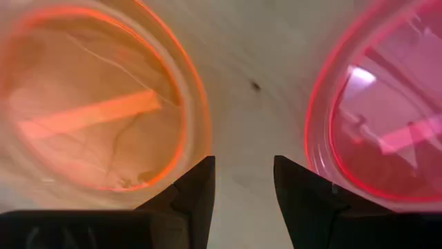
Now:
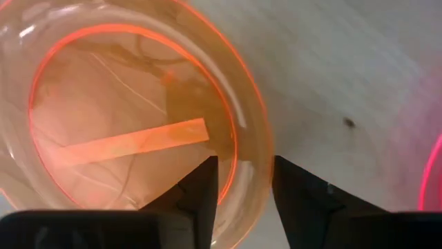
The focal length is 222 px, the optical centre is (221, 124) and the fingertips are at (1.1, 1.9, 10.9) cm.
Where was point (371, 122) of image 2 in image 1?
[272, 85]
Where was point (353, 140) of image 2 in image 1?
[260, 101]
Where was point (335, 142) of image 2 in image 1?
[248, 103]
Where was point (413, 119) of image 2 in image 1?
[301, 81]
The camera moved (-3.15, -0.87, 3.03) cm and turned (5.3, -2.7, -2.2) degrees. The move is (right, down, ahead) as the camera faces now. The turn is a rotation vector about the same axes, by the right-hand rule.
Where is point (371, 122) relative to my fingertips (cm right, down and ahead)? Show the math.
In image 1: (272, 85)
Lens distortion: small
With the camera's turn undone = (272, 85) rotated by (-5.3, 2.7, 2.2) degrees = (284, 108)
Shift in x = 284 − 371 = -87 px
Pixels from centre = 284 − 221 = 63 px
Depth = (focal length × move right − pixels from centre × move ahead) / shift = (222 × (-3.15) − 63 × 3.03) / (-87) = (-699.3 − 190.89) / (-87) = -890.19 / (-87) = 10.2 cm
Right of the camera = (x − centre x) × depth / focal length = (371 − 221) × 10.2 / 222 = 6.9 cm
Down from the camera = (y − centre y) × depth / focal length = (122 − 124) × 10.2 / 222 = -0.1 cm
From the fingertips = (right, down, depth) − fingertips = (6.9, -0.1, 10.2) − (1.1, 1.9, 10.9) = (5.8, -2.0, -0.7) cm
Between the fingers? no
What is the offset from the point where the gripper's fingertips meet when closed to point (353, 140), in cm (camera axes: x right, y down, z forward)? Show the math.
In image 1: (260, 101)
Lens distortion: small
With the camera's turn undone = (260, 101) rotated by (-5.3, 2.7, 2.2) degrees = (271, 123)
Shift in x = 271 − 353 = -82 px
Pixels from centre = 271 − 221 = 50 px
Depth = (focal length × move right − pixels from centre × move ahead) / shift = (222 × (-3.15) − 50 × 3.03) / (-82) = (-699.3 − 151.5) / (-82) = -850.8 / (-82) = 10.4 cm
Right of the camera = (x − centre x) × depth / focal length = (353 − 221) × 10.4 / 222 = 6.2 cm
Down from the camera = (y − centre y) × depth / focal length = (140 − 124) × 10.4 / 222 = 0.7 cm
From the fingertips = (right, down, depth) − fingertips = (6.2, 0.7, 10.4) − (1.1, 1.9, 10.9) = (5.1, -1.2, -0.5) cm
Between the fingers? no
